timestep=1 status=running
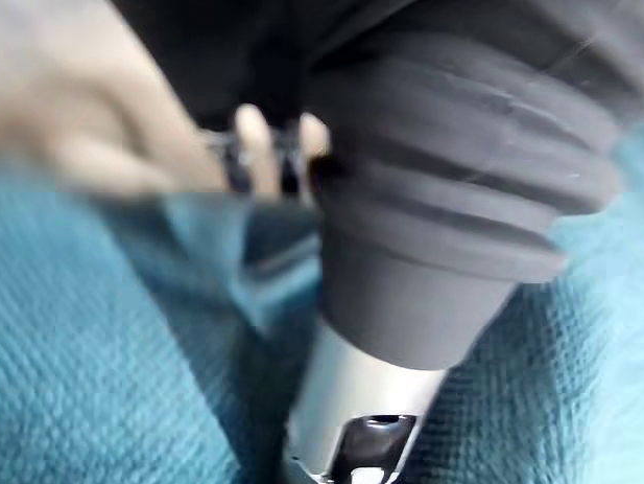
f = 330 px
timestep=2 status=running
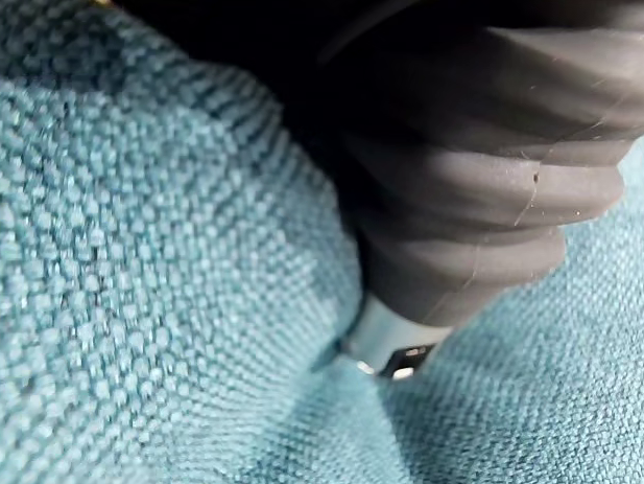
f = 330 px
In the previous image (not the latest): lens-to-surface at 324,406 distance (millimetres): 65
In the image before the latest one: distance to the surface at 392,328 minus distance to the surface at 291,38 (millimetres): -46
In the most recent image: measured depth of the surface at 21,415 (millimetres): 74
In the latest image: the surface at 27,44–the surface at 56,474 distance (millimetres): 105
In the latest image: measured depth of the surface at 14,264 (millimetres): 76
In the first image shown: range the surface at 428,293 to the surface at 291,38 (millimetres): 92
